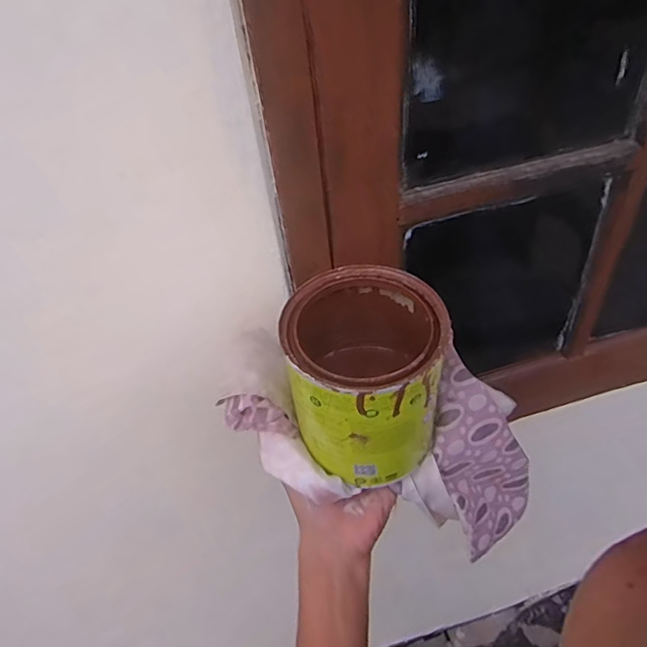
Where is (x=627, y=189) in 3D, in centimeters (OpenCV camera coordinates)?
(30.1, -13.2, 50.5)

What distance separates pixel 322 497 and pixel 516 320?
1738 millimetres

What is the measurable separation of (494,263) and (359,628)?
5.572 feet

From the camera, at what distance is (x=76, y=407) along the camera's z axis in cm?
118.0

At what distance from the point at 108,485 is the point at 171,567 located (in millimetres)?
270

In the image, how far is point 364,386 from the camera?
0.29 metres

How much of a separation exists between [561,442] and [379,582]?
599 millimetres

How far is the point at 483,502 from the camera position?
1.336 feet

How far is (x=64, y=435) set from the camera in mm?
1164

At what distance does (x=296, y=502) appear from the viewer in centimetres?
38.2

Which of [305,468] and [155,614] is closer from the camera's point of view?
[305,468]

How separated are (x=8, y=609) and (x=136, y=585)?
0.27m

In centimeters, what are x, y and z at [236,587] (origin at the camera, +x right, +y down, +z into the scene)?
(-22.8, 69.3, 134.0)

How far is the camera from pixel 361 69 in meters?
0.35

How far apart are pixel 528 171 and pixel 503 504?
0.29 m

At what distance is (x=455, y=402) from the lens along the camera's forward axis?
15.13 inches

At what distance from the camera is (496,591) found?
4.304ft

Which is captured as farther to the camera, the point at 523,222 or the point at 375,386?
the point at 523,222

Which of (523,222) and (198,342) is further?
(523,222)

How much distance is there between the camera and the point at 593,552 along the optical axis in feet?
3.99

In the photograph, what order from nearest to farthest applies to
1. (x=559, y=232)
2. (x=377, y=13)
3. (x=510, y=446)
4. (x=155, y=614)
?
(x=377, y=13) < (x=510, y=446) < (x=155, y=614) < (x=559, y=232)

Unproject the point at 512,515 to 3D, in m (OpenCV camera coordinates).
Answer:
(0.157, 0.159, 0.424)

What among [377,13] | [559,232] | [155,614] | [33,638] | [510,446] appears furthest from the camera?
[559,232]
